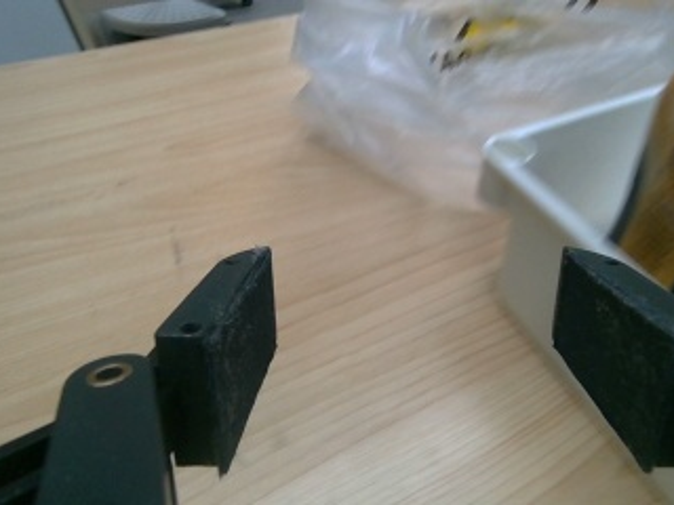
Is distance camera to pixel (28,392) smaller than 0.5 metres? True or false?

true

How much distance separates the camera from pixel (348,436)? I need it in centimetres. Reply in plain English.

From where the picture was taken, pixel (348,436) is about 18.4 centimetres away.

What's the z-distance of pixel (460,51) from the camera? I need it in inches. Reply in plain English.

Pixel (460,51) is at a depth of 13.6 inches.

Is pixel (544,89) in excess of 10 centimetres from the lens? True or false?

true

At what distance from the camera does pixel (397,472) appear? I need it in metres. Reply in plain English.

The camera is separated from pixel (397,472) by 0.174 metres.

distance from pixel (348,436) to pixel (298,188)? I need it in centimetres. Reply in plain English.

The direct distance between pixel (348,436) and pixel (298,188) works out to 15.6 centimetres.

